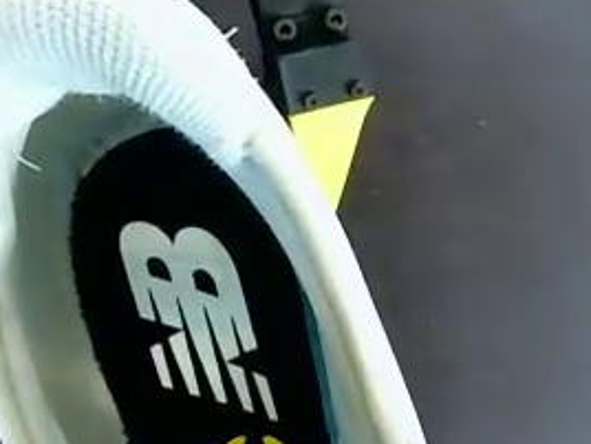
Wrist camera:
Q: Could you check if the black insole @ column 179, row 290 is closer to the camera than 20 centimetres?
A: yes
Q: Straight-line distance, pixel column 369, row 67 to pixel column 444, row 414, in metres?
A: 0.136 metres
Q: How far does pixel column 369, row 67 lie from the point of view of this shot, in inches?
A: 6.6 inches
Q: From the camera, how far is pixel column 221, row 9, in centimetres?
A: 15.9 centimetres
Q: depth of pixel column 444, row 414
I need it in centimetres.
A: 16.7 centimetres
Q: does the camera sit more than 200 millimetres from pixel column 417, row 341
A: no
